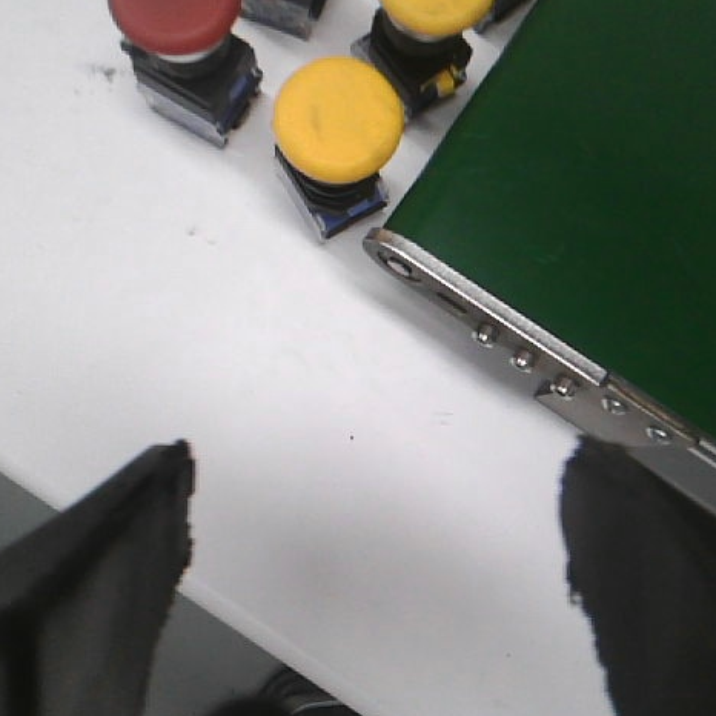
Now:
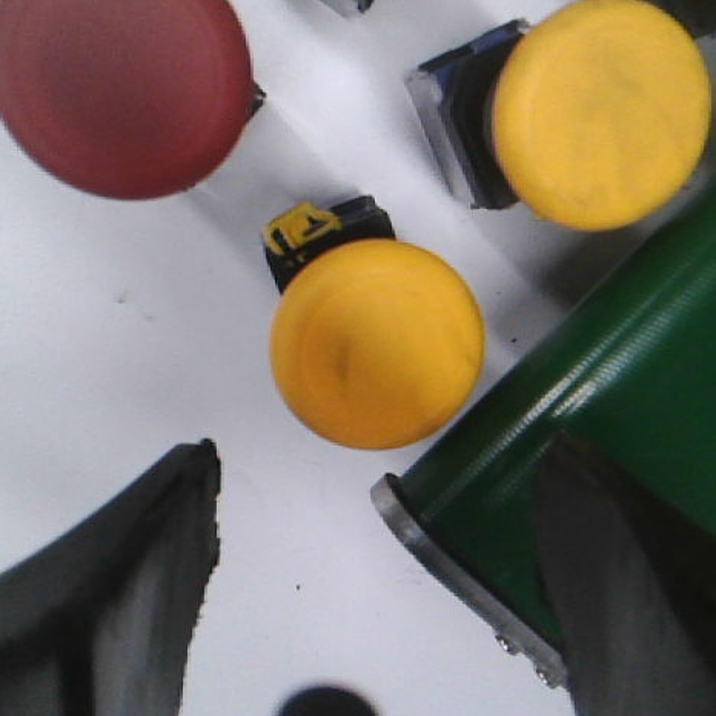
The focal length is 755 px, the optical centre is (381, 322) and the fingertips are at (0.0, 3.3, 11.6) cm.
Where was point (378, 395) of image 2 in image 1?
[340, 135]
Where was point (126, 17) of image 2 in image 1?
out of view
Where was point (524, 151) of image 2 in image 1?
out of view
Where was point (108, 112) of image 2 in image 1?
out of view
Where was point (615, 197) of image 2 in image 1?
[451, 8]
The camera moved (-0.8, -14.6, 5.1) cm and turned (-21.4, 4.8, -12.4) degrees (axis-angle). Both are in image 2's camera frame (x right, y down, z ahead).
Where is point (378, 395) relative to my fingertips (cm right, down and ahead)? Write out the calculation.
In image 1: (340, 135)
Lens distortion: small
With the camera's turn undone = (340, 135) rotated by (21.4, -4.8, 12.4) degrees = (346, -227)
Parallax in y = -227 - 395 = -622 px
Pixels from centre = -227 - 322 = -549 px
Depth = (focal length * move down - pixels from centre * move ahead) / parallax = (755 * (-14.6) - (-549) * 5.1) / (-622) = (-11023 - (-2799.9)) / (-622) = -8223.1 / (-622) = 13.2 cm
Right of the camera = (x - centre x) * depth / focal length = (378 - 381) * 13.2 / 755 = -0.1 cm
Down from the camera = (y - centre y) * depth / focal length = (395 - 322) * 13.2 / 755 = 1.3 cm
Offset = (right, down, depth) - fingertips = (-0.1, 1.3, 13.2) - (0.0, 3.3, 11.6) = (-0.1, -2.0, 1.6) cm
Would closing now pinch that exact spot? no
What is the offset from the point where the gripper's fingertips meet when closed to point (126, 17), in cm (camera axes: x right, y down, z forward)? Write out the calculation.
In image 1: out of view, so can't triangulate
Estimated depth ≈ 11.2 cm
Right of the camera = (x - centre x) * depth / focal length = (126 - 381) * 11.2 / 755 = -3.8 cm
Down from the camera = (y - centre y) * depth / focal length = (17 - 322) * 11.2 / 755 = -4.5 cm
Offset = (right, down, depth) - fingertips = (-3.8, -4.5, 11.2) - (0.0, 3.3, 11.6) = (-3.8, -7.8, -0.4) cm
Would closing now pinch that exact spot? no
